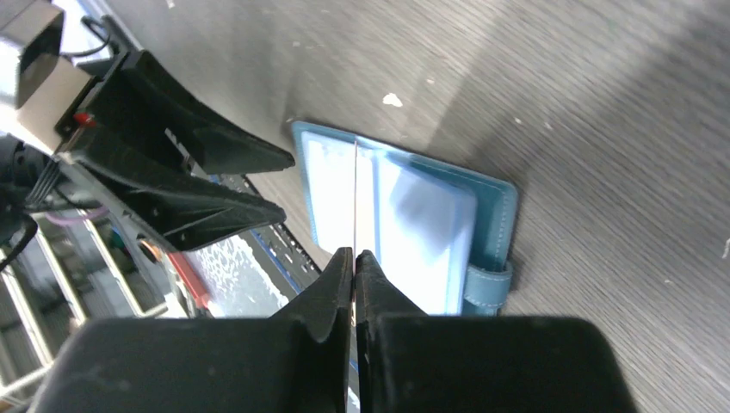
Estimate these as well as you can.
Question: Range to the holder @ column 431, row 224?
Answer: About 0.185 meters.

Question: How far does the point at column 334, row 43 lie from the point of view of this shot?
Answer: About 0.206 meters.

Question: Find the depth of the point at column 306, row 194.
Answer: About 0.282 meters.

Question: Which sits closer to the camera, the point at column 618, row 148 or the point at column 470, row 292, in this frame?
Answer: The point at column 618, row 148.

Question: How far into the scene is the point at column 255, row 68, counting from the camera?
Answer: About 0.280 meters.

